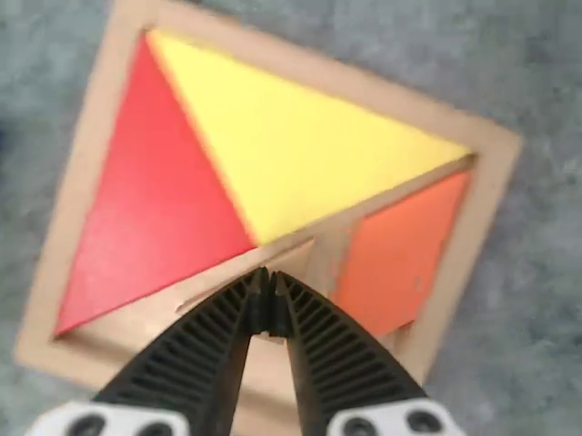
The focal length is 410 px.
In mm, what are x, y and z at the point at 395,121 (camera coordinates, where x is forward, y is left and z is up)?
(120, -31, 26)

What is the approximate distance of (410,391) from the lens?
3.21 inches

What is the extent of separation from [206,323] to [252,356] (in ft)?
0.142

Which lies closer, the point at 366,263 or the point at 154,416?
the point at 154,416

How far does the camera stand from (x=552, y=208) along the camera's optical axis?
0.434ft

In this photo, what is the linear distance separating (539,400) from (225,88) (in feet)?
0.478

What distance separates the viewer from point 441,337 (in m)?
0.134

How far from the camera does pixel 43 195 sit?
0.427ft

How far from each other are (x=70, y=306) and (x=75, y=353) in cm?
1.5

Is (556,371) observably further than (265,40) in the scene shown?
Yes

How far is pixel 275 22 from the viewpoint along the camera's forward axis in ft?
0.408

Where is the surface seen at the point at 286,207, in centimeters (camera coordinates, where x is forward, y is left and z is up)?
(12.4, 0.0, 0.2)

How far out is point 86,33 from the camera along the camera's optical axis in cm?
12.4

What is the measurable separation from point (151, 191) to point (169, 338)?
0.157ft

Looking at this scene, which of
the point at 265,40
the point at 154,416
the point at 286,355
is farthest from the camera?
the point at 286,355

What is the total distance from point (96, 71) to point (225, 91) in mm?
37

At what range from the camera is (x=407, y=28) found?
0.125 meters

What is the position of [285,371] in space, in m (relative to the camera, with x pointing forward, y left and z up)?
(0.137, 0.000, -0.053)

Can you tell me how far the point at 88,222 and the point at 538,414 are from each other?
161mm

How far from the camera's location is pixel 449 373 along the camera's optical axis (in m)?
0.139

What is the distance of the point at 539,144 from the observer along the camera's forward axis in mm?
130

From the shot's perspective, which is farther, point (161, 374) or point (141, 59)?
point (141, 59)

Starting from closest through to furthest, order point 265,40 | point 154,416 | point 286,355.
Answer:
point 154,416, point 265,40, point 286,355
